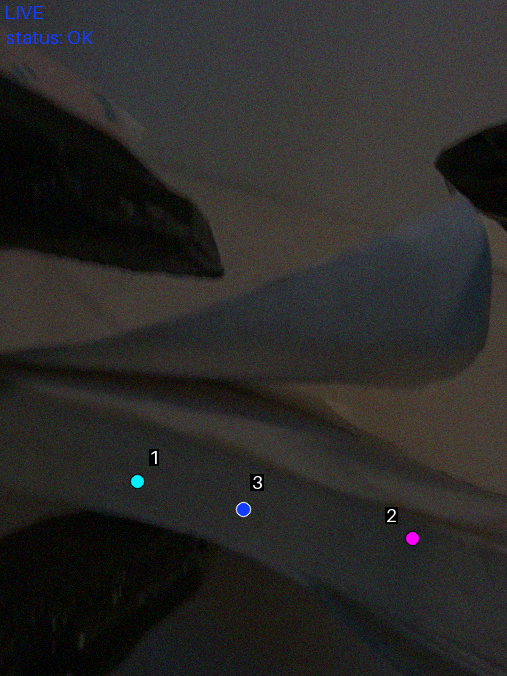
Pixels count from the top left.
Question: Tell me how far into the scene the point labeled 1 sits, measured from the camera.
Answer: ~73 millimeters

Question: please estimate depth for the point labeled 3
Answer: ~73 millimeters

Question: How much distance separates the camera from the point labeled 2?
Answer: ~69 millimeters

